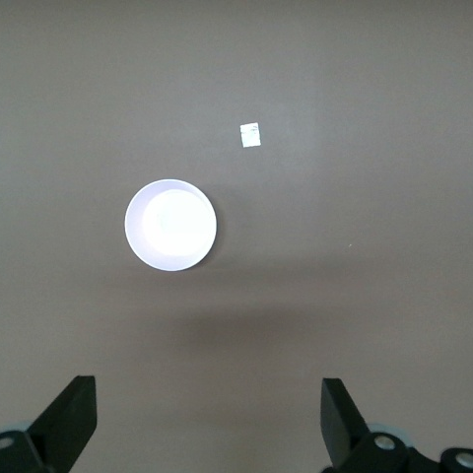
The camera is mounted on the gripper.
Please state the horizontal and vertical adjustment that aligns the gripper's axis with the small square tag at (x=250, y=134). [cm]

right 3.1 centimetres and up 17.4 centimetres

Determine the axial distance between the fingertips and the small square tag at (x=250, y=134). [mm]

365 millimetres

